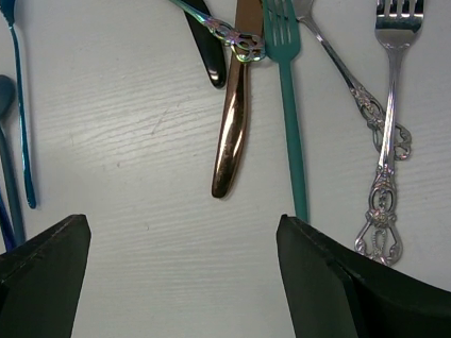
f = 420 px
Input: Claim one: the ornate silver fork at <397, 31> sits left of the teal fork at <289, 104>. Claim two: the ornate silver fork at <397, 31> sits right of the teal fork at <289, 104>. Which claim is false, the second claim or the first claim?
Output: the first claim
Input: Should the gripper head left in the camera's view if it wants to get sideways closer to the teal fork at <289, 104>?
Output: no
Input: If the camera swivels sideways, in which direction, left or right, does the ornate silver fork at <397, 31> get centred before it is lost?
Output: right
